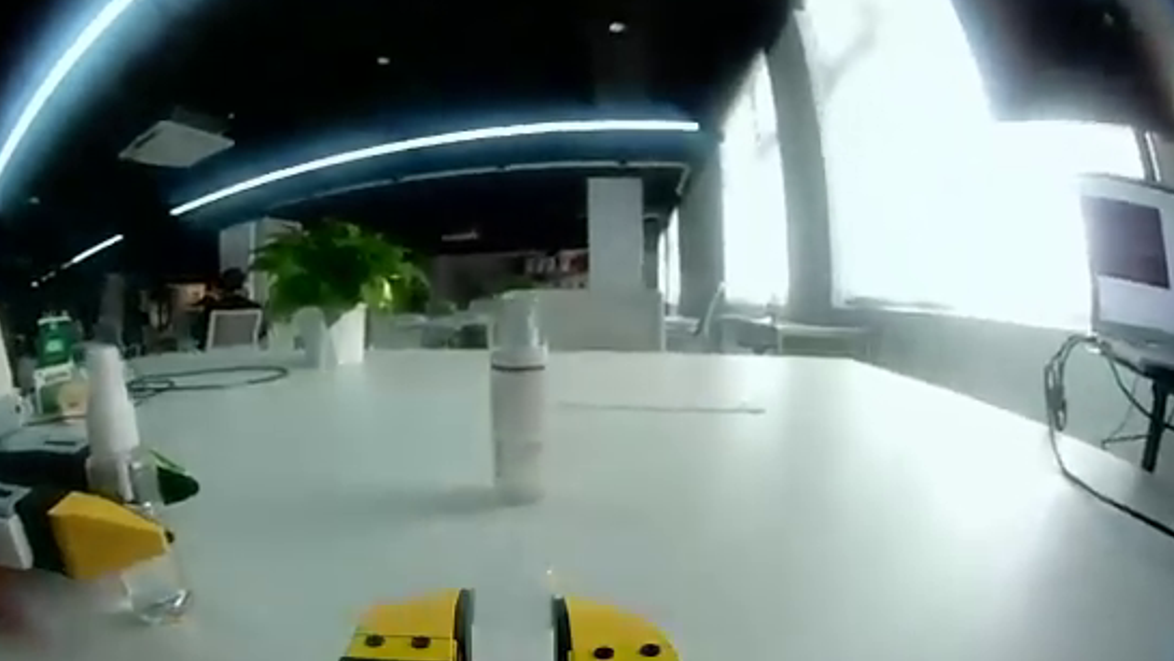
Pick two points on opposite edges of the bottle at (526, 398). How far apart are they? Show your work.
True span ~ 3.1 cm
Opposite edges: (492, 398), (546, 398)
Apparent span = 546 - 492 = 54 px
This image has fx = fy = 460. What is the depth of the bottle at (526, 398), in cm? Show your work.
Distance = focal length * true span / apparent span = 460 * 3.1 / 54 = 26.4 cm
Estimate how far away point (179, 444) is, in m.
0.349
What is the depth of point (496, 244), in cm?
490.3
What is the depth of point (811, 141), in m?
1.864
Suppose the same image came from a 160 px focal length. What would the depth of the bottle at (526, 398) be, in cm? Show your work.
Distance = focal length * true span / apparent span = 160 * 3.1 / 54 = 9.2 cm
